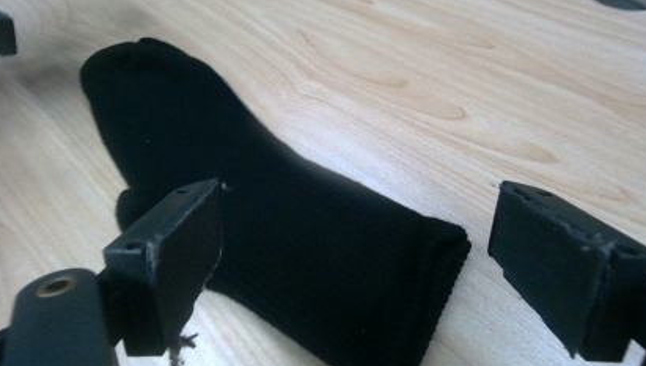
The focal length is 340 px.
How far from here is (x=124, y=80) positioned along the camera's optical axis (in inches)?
9.18

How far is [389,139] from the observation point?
7.63 inches

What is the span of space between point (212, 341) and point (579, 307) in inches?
5.26

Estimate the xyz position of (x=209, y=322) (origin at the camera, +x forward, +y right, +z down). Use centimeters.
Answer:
(15.1, -5.0, 6.2)

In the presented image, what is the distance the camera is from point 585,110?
18.9 cm

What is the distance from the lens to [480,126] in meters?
0.19

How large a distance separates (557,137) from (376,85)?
10.5 cm

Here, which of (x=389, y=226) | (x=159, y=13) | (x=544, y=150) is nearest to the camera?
(x=389, y=226)

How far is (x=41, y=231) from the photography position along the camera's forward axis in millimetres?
187

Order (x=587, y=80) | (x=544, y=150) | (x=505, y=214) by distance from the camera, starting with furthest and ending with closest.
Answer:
(x=587, y=80)
(x=544, y=150)
(x=505, y=214)

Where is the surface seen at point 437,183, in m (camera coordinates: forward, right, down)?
(0.175, 0.059, 0.000)

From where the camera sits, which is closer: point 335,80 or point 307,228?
point 307,228

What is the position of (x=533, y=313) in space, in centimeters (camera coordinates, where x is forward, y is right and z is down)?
(13.9, 8.6, 5.3)

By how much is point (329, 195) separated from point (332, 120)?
0.06 meters

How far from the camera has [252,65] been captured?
242 millimetres

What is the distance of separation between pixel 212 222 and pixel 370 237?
8.3 cm

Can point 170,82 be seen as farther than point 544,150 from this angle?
Yes

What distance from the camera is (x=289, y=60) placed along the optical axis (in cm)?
24.0

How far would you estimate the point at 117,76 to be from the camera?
0.24 meters

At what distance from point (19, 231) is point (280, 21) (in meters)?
0.22

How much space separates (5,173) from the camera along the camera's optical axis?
0.700 feet

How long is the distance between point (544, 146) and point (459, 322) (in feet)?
0.34

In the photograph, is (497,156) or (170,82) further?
(170,82)
